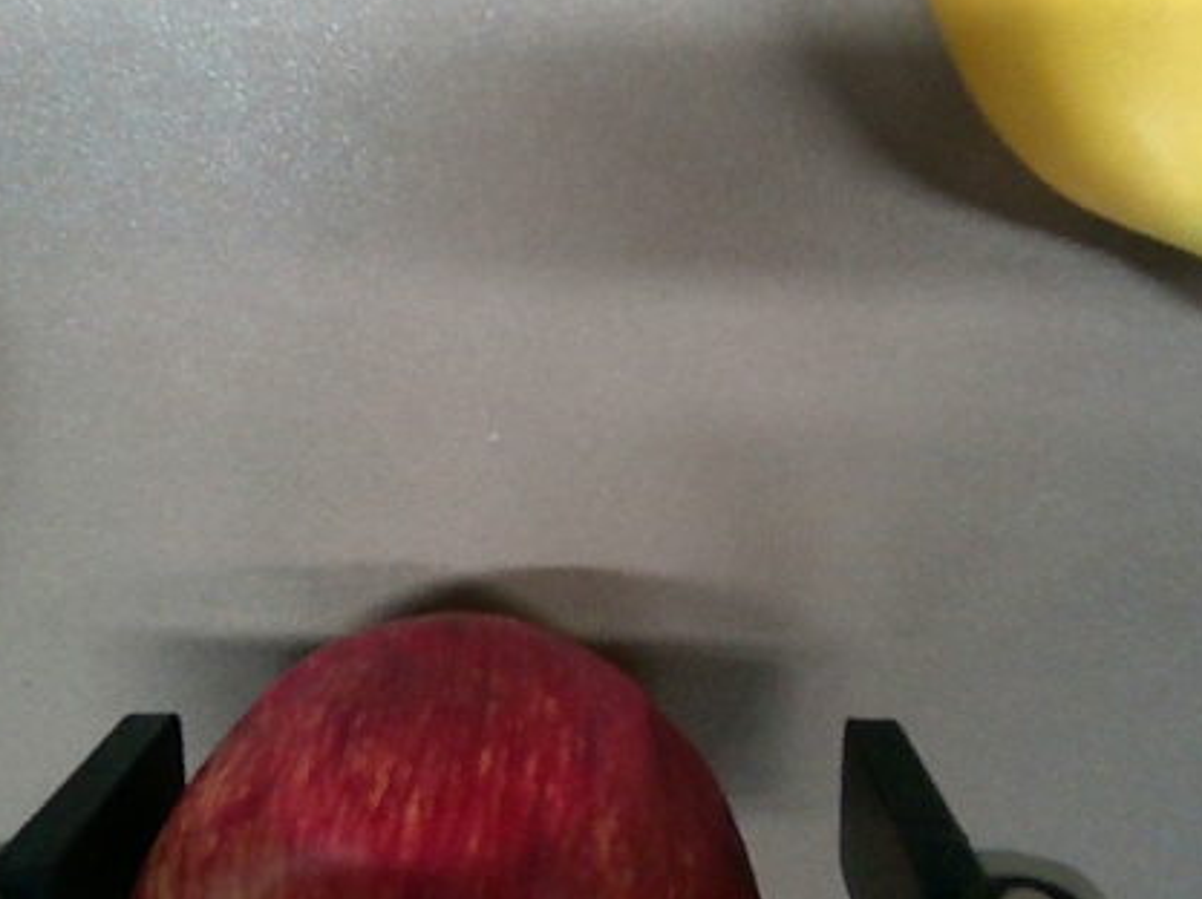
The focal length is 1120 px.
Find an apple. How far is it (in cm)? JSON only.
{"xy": [453, 834], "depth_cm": 10.9}
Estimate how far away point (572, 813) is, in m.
0.114
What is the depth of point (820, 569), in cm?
15.4
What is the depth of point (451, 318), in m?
0.149
